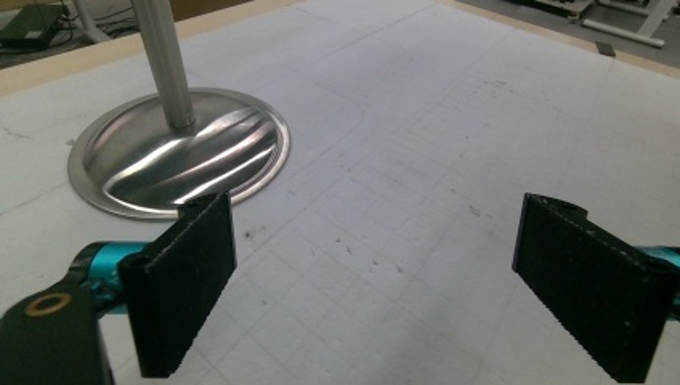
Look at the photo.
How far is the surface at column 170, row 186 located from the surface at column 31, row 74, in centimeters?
22.3 cm
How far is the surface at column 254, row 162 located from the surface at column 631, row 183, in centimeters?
28.5 cm
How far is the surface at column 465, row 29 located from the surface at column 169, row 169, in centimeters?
41.8 cm
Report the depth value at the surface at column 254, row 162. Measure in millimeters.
241 mm
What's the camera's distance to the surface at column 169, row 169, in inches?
8.9 in
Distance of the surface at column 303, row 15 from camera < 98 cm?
yep
